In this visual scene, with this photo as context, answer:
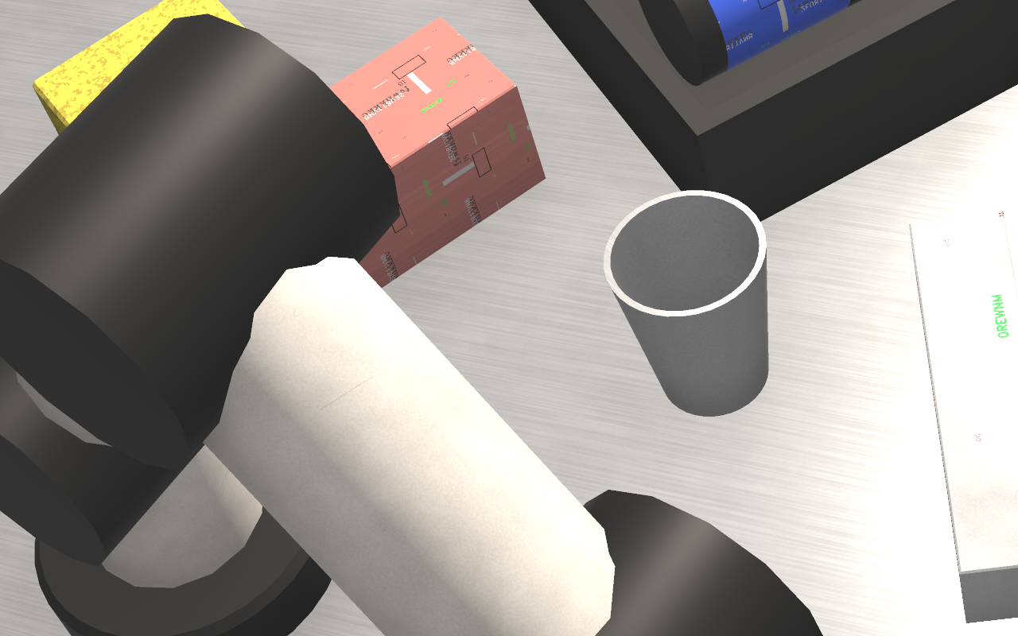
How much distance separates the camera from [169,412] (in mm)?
718

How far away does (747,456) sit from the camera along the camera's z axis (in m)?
1.005

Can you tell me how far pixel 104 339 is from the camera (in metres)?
0.704

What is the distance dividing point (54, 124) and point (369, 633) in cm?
38.4

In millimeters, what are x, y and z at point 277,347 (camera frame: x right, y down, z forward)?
(-75, 9, 733)

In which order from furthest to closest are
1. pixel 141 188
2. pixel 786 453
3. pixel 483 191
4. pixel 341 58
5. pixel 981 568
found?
pixel 341 58
pixel 483 191
pixel 786 453
pixel 981 568
pixel 141 188

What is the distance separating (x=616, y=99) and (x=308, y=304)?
1.429ft

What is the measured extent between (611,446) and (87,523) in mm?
253

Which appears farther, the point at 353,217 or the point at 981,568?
the point at 981,568

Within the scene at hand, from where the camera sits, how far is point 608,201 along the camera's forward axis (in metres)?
1.119

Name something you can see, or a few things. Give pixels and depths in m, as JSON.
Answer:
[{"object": "box", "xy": [975, 397], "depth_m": 0.950}]

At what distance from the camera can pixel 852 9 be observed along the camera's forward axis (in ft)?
3.805

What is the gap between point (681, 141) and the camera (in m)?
1.062

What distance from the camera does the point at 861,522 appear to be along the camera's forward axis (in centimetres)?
97.0

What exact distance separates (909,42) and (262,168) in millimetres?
423

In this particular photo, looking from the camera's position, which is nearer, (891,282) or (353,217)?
(353,217)

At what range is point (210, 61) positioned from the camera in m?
0.744

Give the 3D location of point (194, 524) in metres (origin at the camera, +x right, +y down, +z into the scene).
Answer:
(-0.133, 0.087, 0.962)
